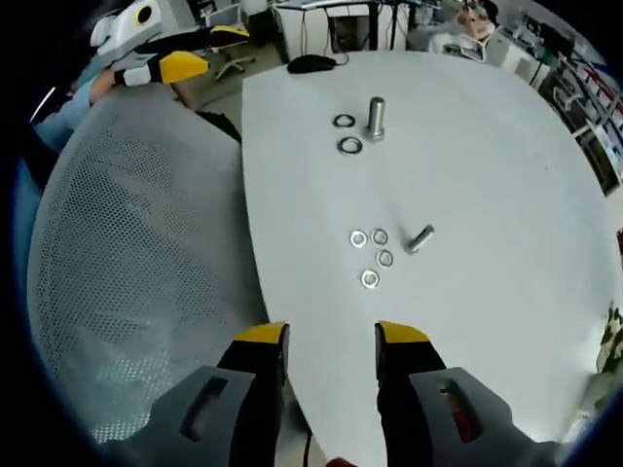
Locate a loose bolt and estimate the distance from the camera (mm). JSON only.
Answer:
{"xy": [421, 238], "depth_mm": 174}

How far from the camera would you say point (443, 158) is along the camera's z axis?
250 millimetres

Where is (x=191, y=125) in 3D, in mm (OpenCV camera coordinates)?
(-179, -142, 206)

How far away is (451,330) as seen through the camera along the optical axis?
177mm

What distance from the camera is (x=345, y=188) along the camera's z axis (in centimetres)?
24.6

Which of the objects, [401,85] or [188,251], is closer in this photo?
[188,251]

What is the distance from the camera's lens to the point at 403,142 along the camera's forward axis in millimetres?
264

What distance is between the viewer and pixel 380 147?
26.4 cm

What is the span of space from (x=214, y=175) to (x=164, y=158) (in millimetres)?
81

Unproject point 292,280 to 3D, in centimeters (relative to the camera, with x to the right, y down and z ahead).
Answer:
(-3.5, 5.2, 21.5)

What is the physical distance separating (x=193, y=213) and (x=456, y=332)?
0.325m

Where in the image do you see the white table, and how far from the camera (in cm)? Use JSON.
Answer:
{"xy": [487, 195], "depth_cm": 22.5}

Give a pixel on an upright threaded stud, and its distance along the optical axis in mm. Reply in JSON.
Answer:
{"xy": [376, 116], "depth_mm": 228}

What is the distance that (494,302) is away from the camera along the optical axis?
7.01 inches

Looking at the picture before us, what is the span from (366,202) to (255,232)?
0.449 feet

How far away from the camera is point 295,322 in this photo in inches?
7.87

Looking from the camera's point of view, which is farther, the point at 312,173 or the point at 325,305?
the point at 312,173

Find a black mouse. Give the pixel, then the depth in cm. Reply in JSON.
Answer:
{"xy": [311, 63], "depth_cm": 34.1}

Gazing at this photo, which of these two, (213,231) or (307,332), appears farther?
(213,231)

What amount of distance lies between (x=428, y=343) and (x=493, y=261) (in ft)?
0.680

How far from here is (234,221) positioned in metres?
0.258
